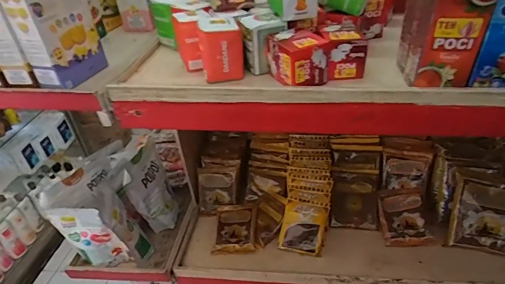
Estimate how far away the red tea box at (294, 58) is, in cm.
48.1
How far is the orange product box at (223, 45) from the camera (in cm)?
50.3
